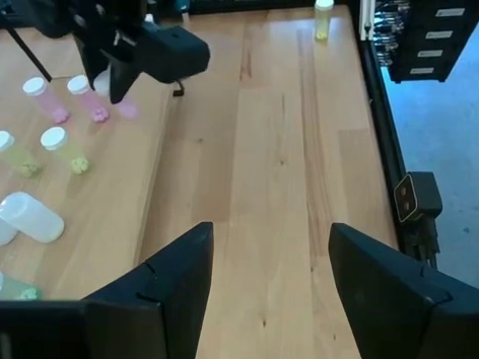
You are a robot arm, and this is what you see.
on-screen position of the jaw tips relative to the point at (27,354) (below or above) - above
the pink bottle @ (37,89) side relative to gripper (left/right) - left
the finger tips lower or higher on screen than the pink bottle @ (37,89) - lower
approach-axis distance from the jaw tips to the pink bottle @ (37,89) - 32 cm
